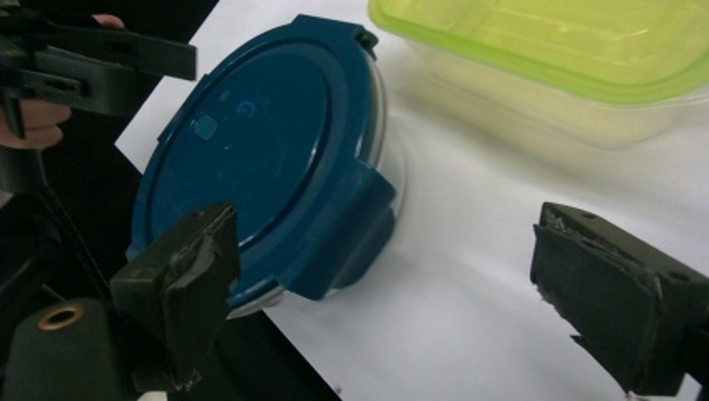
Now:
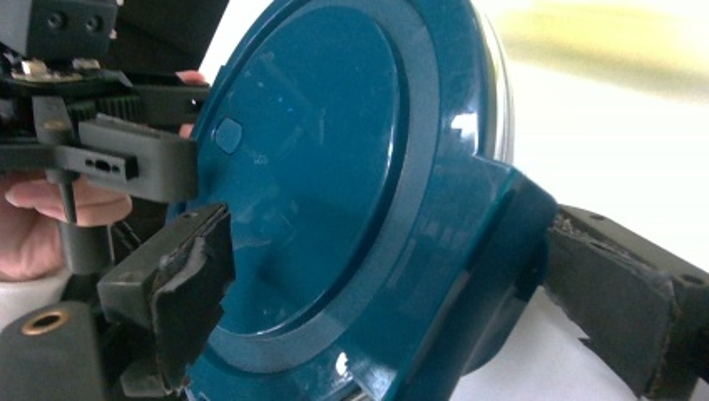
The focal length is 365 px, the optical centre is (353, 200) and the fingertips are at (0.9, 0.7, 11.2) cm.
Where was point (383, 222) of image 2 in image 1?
[302, 194]
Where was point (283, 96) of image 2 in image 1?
[251, 106]
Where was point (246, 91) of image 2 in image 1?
[223, 97]
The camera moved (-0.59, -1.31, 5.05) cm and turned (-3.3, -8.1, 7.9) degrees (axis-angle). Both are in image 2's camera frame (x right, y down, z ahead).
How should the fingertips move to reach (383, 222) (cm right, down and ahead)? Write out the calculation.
Match in image 1: (302, 194)
Lens distortion: small
With the camera's turn undone = (302, 194) rotated by (3.3, 8.1, -7.9) degrees = (352, 177)
Shift in y = 177 - 222 = -45 px
Pixels from centre = 177 - 200 = -23 px
Depth = (focal length * move down - pixels from centre * move ahead) / shift = (365 * (-1.31) - (-23) * 5.05) / (-45) = (-478.15 - (-116.15)) / (-45) = -362 / (-45) = 8.0 cm
Right of the camera = (x - centre x) * depth / focal length = (383 - 353) * 8.0 / 365 = 0.7 cm
Down from the camera = (y - centre y) * depth / focal length = (222 - 200) * 8.0 / 365 = 0.5 cm
Offset = (right, down, depth) - fingertips = (0.7, 0.5, 8.0) - (0.9, 0.7, 11.2) = (-0.2, -0.2, -3.2) cm
Between the fingers? maybe
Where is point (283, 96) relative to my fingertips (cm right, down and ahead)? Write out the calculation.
Match in image 1: (251, 106)
Lens distortion: small
With the camera's turn undone = (251, 106) rotated by (3.3, 8.1, -7.9) degrees = (291, 98)
Shift in x = 291 - 283 = 8 px, too small to triangulate
Depth ~ 12.2 cm
Right of the camera = (x - centre x) * depth / focal length = (283 - 353) * 12.2 / 365 = -2.3 cm
Down from the camera = (y - centre y) * depth / focal length = (96 - 200) * 12.2 / 365 = -3.5 cm
Offset = (right, down, depth) - fingertips = (-2.3, -3.5, 12.2) - (0.9, 0.7, 11.2) = (-3.2, -4.2, 1.0) cm
Between the fingers? no
